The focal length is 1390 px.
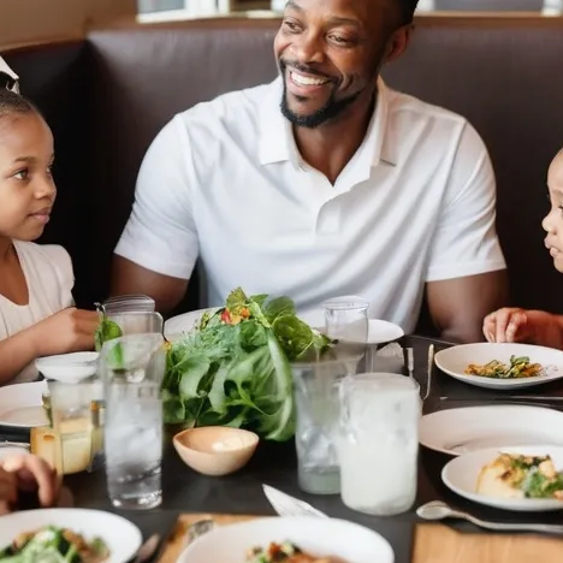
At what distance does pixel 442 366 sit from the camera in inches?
78.4

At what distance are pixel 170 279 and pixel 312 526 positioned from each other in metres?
1.35

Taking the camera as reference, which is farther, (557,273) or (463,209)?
(557,273)

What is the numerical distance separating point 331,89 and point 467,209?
0.36m

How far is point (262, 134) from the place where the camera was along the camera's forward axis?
8.55 feet

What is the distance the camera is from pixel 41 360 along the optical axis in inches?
77.6

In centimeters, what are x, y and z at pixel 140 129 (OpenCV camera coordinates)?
(-34, -37, 335)

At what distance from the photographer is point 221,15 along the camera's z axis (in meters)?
4.14

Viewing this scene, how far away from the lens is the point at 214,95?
3.28m

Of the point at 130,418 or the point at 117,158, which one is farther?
the point at 117,158

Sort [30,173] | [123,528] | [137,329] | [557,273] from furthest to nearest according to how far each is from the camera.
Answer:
[557,273]
[30,173]
[137,329]
[123,528]

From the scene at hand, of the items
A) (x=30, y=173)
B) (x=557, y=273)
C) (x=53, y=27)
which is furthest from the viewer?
(x=53, y=27)

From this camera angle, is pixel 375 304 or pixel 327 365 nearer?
pixel 327 365

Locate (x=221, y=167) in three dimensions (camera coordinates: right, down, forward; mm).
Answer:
(-112, -215, 2624)

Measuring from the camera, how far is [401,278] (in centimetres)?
263

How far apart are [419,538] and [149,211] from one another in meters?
1.40

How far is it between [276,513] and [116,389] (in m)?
0.21

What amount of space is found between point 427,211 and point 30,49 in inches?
38.6

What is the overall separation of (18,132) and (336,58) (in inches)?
22.9

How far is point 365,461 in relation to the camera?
143cm

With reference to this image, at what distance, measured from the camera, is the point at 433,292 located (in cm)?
263

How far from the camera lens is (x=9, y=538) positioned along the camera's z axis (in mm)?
1354

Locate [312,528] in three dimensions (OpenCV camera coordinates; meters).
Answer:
(0.03, 0.24, 1.35)
